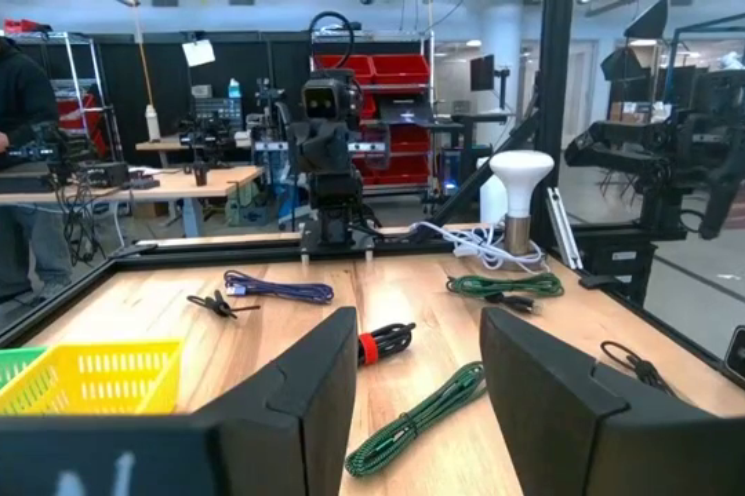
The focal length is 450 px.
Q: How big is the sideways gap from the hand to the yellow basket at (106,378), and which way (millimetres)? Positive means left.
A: +255
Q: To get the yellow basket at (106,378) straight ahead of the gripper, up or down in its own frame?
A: down
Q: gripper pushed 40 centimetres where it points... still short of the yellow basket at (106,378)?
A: no
